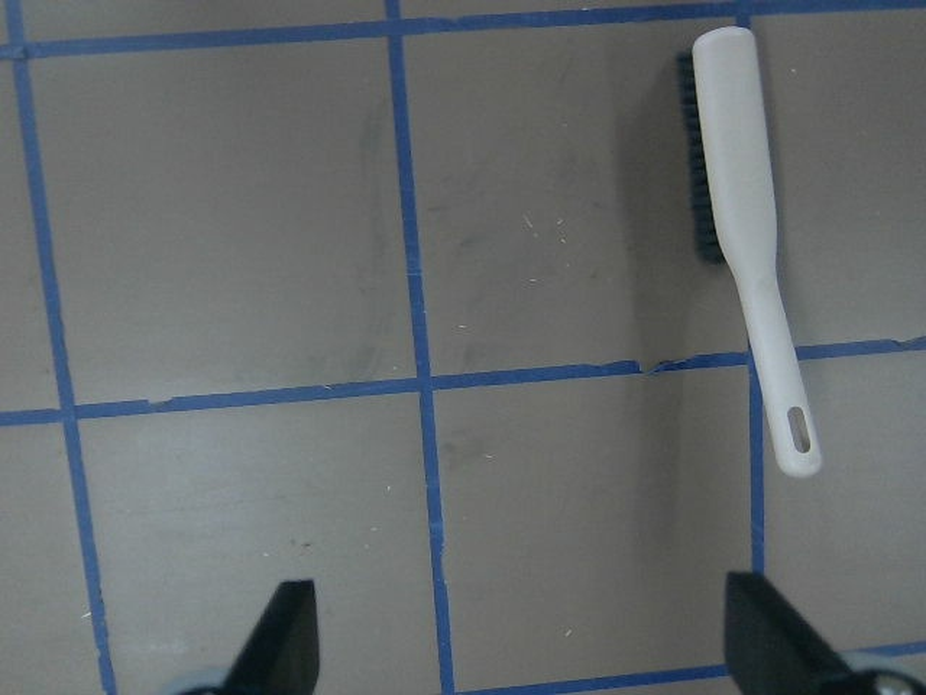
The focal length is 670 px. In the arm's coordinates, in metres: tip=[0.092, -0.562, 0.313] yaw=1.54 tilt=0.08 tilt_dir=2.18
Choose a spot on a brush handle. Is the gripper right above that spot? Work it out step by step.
Brush handle: pixel (731, 109)
Where the gripper would land: (457, 409)
Gap right in the image: about 0.169 m
Gap up in the image: about 0.187 m
Image right, in the arm's axes = (cos(yaw), sin(yaw)) = (cos(1.54), sin(1.54)) = (0.031, 1.000)
Image up, in the arm's axes = (-sin(yaw), cos(yaw)) = (-1.000, 0.031)
Move = gap right * image right + gap up * image up = 0.169 * (0.031, 1.000) + 0.187 * (-1.000, 0.031) = (-0.182, 0.175) m
Target = tip + move = (0.092, -0.562) + (-0.182, 0.175) = (-0.090, -0.387) m
Distance to move = sqrt((-0.182)^2 + 0.175^2) = 0.252 m
Lined up (within 0.02 m)? 0.252 >= 0.02, so no
